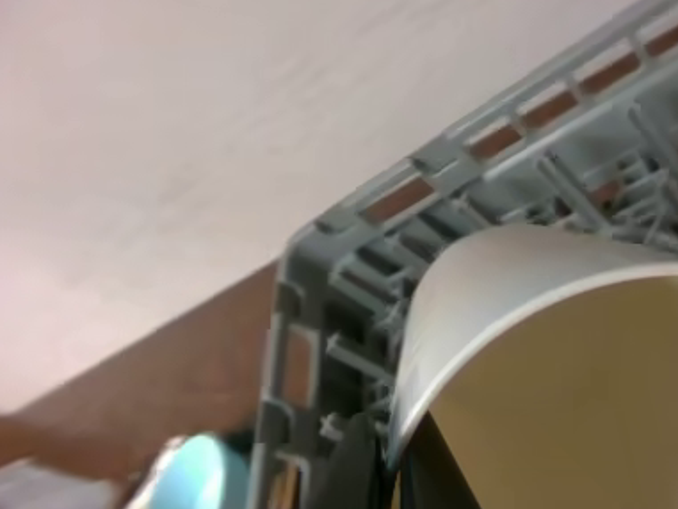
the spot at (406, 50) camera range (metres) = 0.437
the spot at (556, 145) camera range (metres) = 0.355
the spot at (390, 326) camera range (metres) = 0.449
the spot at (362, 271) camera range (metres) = 0.467
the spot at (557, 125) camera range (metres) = 0.348
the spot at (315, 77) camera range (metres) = 0.466
